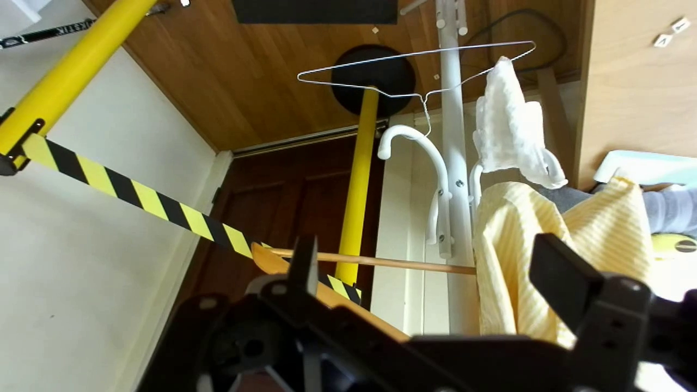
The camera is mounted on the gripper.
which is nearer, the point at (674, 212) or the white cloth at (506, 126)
The white cloth at (506, 126).
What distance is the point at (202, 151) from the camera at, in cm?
Approximately 202.4 cm.
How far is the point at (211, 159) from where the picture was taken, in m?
Approximately 2.080 m.
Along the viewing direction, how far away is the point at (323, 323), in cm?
Approximately 9.2 cm.
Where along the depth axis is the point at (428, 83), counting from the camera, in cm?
Approximately 163.4 cm.
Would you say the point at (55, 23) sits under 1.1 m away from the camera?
No.
